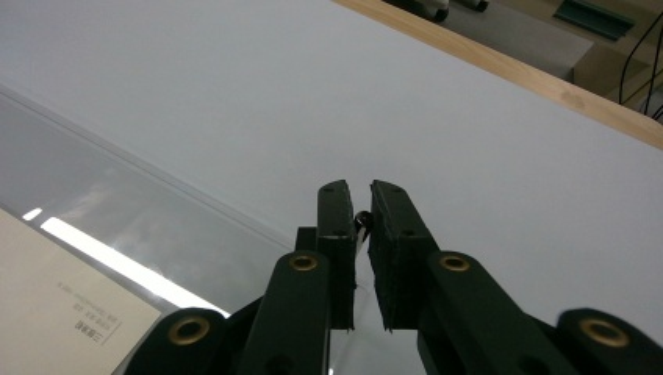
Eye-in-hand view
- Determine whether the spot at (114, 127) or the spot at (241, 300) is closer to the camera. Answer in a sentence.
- In the depth comparison of the spot at (114, 127) and the spot at (241, 300), the closer one is the spot at (241, 300).
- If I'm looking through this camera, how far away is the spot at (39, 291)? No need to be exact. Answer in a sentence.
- In this image, the depth of the spot at (39, 291) is roughly 5 inches.
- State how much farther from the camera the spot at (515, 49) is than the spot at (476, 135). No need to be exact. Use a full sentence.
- The depth of the spot at (515, 49) minus the depth of the spot at (476, 135) comes out to 54 inches.
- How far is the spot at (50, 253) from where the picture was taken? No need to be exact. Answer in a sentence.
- From the lens, the spot at (50, 253) is about 6 inches away.
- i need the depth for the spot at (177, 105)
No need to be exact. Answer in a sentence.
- The estimated depth of the spot at (177, 105) from the camera is 8 inches.
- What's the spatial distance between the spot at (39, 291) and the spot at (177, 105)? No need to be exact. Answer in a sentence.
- The distance of the spot at (39, 291) from the spot at (177, 105) is about 5 inches.
